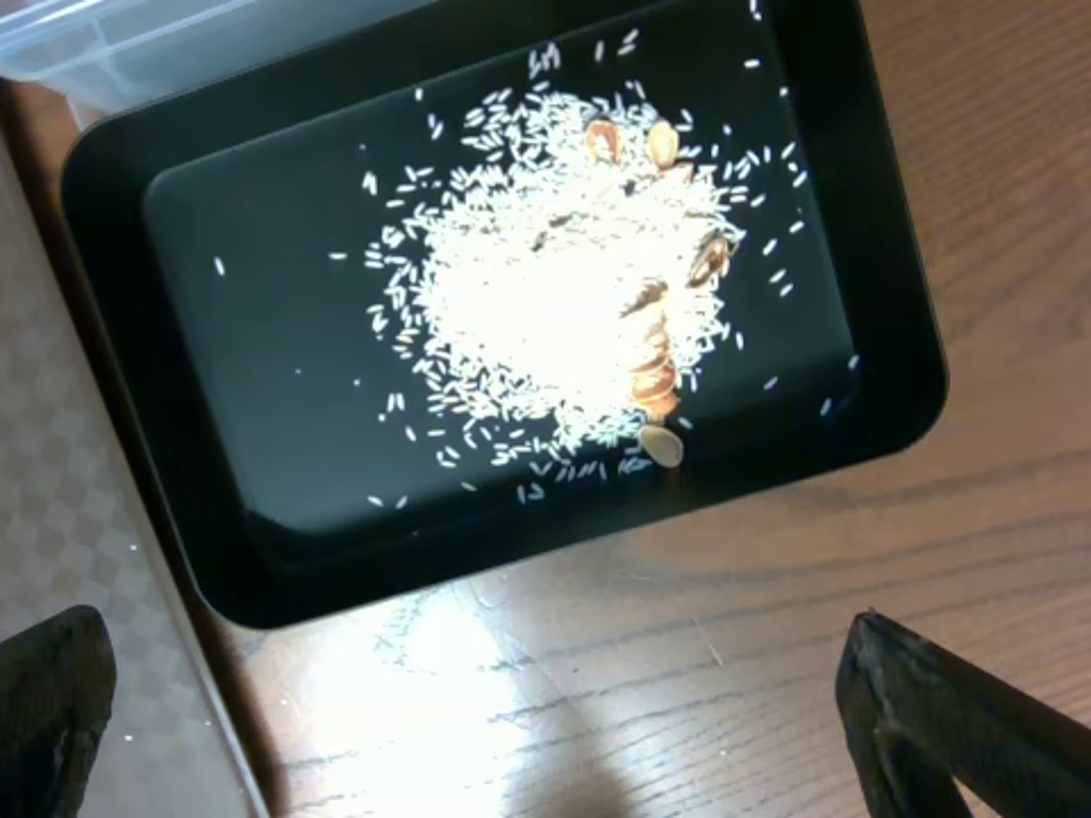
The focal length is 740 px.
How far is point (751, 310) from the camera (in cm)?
28.5
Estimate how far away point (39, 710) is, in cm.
8.1
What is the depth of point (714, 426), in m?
0.291
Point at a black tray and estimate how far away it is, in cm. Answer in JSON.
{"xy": [212, 196], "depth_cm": 28.8}
